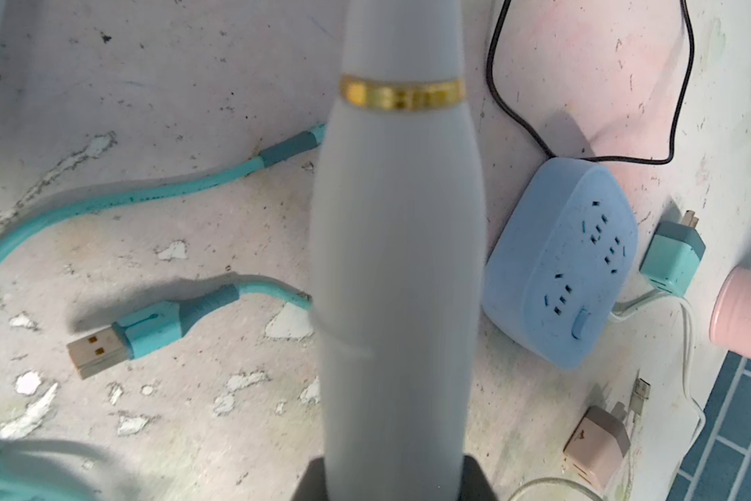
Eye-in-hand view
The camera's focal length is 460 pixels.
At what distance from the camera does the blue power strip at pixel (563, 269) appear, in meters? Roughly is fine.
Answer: 0.24 meters
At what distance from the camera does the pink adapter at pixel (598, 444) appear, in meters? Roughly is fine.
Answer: 0.35 meters
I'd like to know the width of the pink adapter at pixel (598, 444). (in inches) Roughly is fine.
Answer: 2 inches
